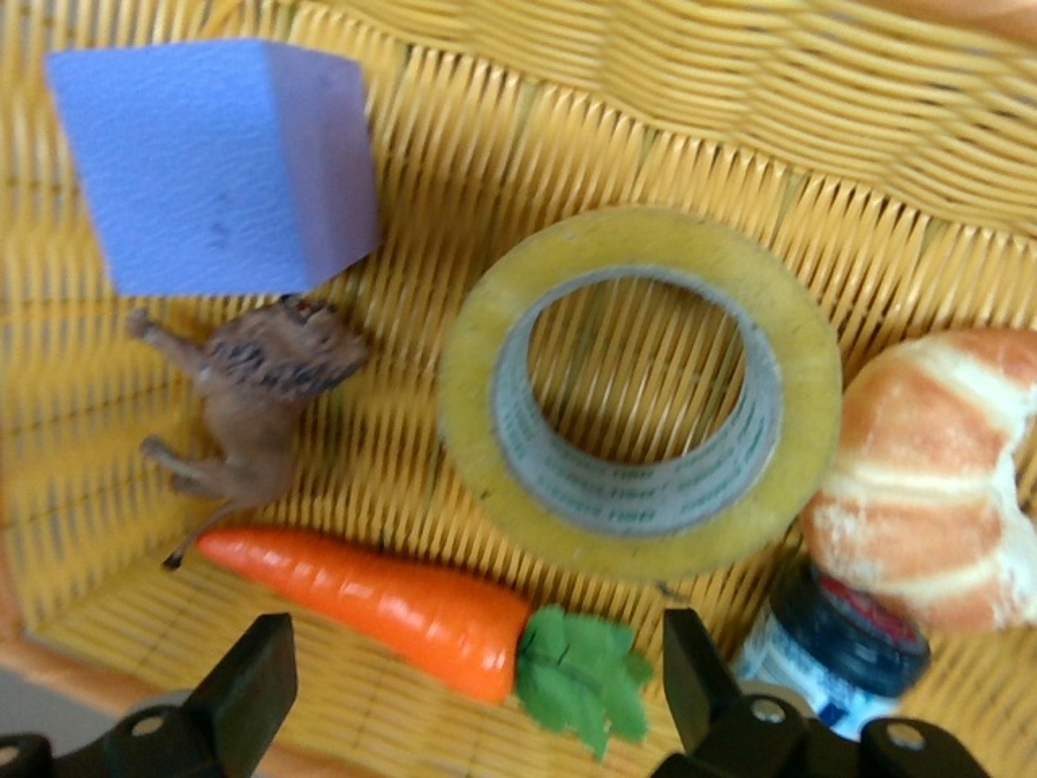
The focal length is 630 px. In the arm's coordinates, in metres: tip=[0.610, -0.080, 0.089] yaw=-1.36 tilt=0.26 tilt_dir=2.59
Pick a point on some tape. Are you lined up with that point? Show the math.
Tape: at (678, 517)
Spot straight below the gripper: (508, 546)
Error right in the image ≈ 0.051 m
Error up in the image ≈ 0.010 m
Image right, in the arm's axes = (cos(yaw), sin(yaw)) = (cos(-1.36), sin(-1.36)) = (0.209, -0.978)
Image up, in the arm's axes = (-sin(yaw), cos(yaw)) = (0.978, 0.209)
Move = error right × image right + error up × image up = 0.051 × (0.209, -0.978) + 0.010 × (0.978, 0.209) = (0.020, -0.048) m
Goal = tip + move = (0.610, -0.080) + (0.020, -0.048) = (0.630, -0.128) m
Distance to move = √(0.020² + (-0.048)²) = 0.052 m
Lined up (within 0.02 m)? 0.052 ≥ 0.02, so no
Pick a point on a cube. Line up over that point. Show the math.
Cube: at (221, 153)
Spot straight below the gripper: (508, 546)
Error right in the image ≈ -0.069 m
Error up in the image ≈ 0.117 m
Image right, in the arm's axes = (cos(yaw), sin(yaw)) = (cos(-1.36), sin(-1.36)) = (0.209, -0.978)
Image up, in the arm's axes = (-sin(yaw), cos(yaw)) = (0.978, 0.209)
Move = error right × image right + error up × image up = -0.069 × (0.209, -0.978) + 0.117 × (0.978, 0.209) = (0.100, 0.092) m
Goal = tip + move = (0.610, -0.080) + (0.100, 0.092) = (0.710, 0.012) m
Distance to move = √(0.100² + 0.092²) = 0.136 m
Lined up to begin with (within 0.02 m)? 0.136 ≥ 0.02, so no
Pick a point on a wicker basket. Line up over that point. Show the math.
Wicker basket: at (859, 136)
Spot straight below the gripper: (508, 546)
Error right in the image ≈ 0.095 m
Error up in the image ≈ 0.121 m
Image right, in the arm's axes = (cos(yaw), sin(yaw)) = (cos(-1.36), sin(-1.36)) = (0.209, -0.978)
Image up, in the arm's axes = (-sin(yaw), cos(yaw)) = (0.978, 0.209)
Move = error right × image right + error up × image up = 0.095 × (0.209, -0.978) + 0.121 × (0.978, 0.209) = (0.138, -0.068) m
Goal = tip + move = (0.610, -0.080) + (0.138, -0.068) = (0.748, -0.148) m
Distance to move = √(0.138² + (-0.068)²) = 0.154 m
Lined up to begin with (within 0.02 m)? 0.154 ≥ 0.02, so no
